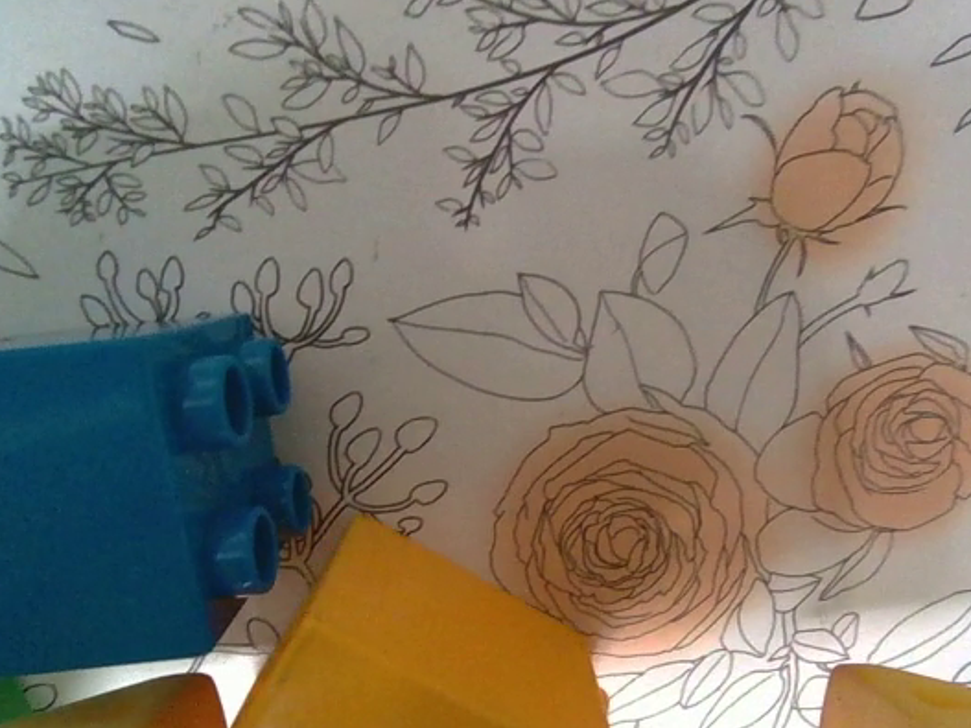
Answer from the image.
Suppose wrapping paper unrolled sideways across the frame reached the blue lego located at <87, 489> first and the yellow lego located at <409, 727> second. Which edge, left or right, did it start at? Left.
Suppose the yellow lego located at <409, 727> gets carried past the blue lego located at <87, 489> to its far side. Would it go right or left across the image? Left.
